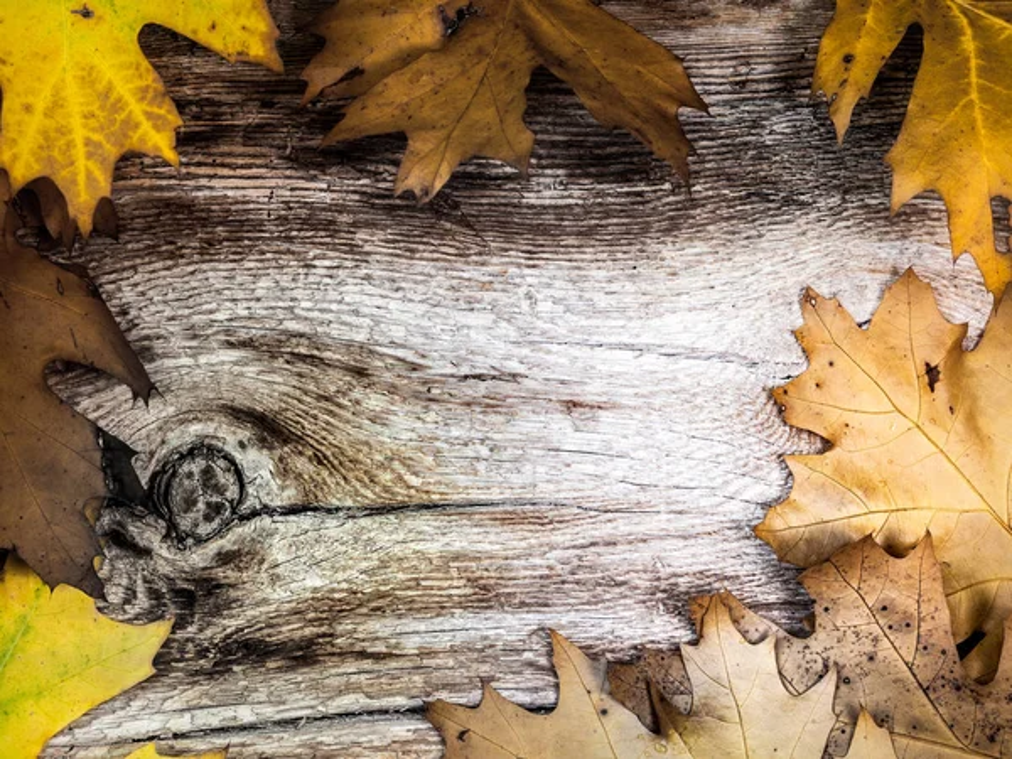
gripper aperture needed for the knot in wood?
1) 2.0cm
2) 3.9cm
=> 1) 2.0cm
